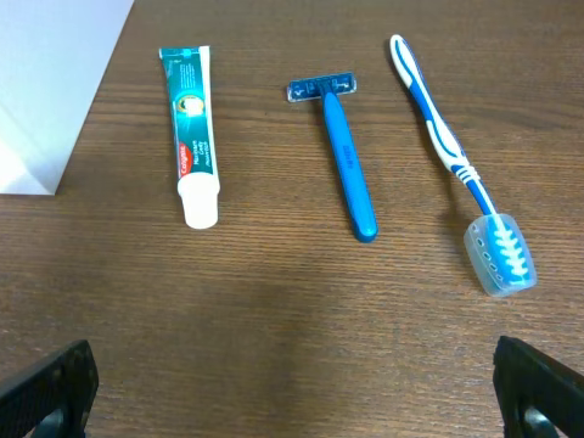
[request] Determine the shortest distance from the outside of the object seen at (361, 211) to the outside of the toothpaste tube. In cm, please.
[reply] 4.7
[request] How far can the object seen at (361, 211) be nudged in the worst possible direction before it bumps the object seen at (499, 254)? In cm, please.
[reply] 2.9
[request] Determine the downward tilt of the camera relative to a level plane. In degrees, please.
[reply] 61
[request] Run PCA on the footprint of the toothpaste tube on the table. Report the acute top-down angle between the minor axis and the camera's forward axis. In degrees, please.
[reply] 80
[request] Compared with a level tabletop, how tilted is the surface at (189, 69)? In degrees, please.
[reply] 10
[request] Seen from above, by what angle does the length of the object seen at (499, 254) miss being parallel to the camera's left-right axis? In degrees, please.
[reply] 80
